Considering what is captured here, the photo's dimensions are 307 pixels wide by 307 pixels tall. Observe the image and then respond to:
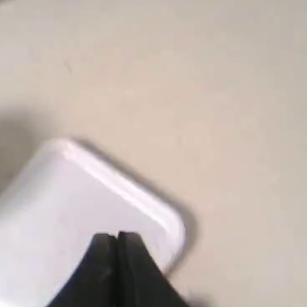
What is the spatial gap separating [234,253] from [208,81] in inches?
7.38

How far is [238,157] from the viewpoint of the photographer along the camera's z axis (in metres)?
0.411

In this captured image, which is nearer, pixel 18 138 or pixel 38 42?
pixel 18 138

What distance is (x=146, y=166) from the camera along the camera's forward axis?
43.2 cm

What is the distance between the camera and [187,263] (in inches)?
14.91

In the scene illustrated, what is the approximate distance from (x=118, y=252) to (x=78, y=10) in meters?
0.522

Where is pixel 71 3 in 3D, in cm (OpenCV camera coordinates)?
(-11.6, -21.3, 57.4)

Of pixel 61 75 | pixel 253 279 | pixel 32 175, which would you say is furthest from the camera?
pixel 61 75

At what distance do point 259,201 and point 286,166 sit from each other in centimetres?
4.2

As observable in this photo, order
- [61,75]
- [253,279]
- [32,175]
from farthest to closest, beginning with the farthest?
[61,75]
[32,175]
[253,279]

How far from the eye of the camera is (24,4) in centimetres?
59.9

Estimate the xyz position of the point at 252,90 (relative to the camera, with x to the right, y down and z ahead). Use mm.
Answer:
(102, -66, 439)

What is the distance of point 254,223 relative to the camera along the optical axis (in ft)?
1.247

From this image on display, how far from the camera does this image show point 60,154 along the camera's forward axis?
46.2cm

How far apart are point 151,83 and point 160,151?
91mm

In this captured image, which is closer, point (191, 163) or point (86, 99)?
point (191, 163)

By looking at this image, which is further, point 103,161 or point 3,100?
point 3,100

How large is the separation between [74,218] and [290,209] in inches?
8.29

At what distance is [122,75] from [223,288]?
26.6cm

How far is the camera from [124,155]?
0.444 metres

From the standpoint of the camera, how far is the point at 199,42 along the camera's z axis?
48.3 centimetres

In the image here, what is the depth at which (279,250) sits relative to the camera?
36.6cm

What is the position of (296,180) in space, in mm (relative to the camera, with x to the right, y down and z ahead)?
(130, 24, 389)
